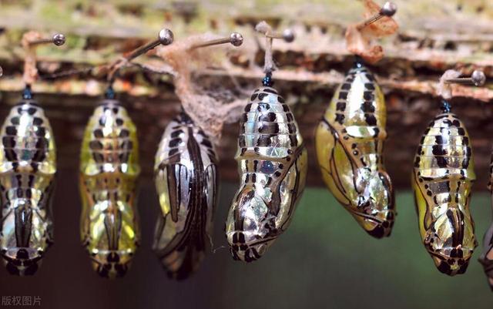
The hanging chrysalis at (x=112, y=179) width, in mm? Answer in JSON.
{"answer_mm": 8}
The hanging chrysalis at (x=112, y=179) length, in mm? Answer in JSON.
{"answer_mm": 32}
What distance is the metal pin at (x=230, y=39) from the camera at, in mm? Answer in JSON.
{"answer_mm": 141}
